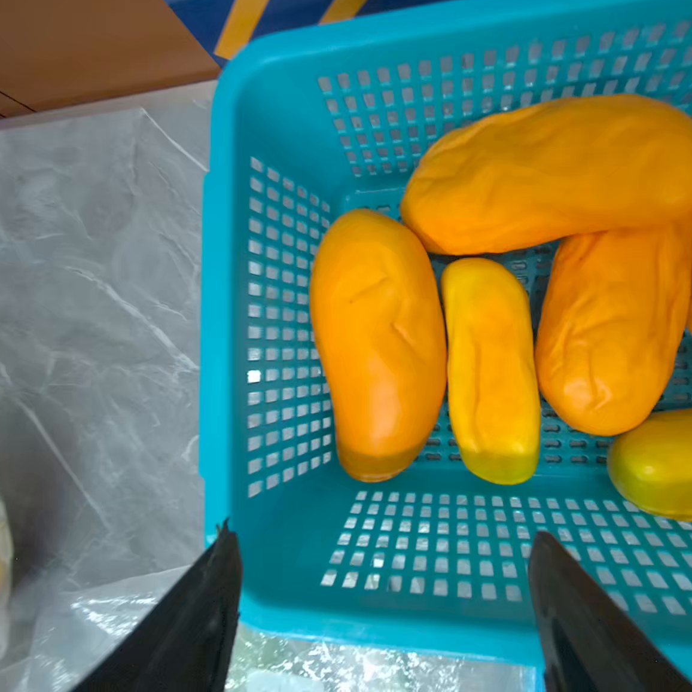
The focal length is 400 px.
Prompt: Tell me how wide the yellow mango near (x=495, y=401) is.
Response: It's about 4.6 centimetres across.

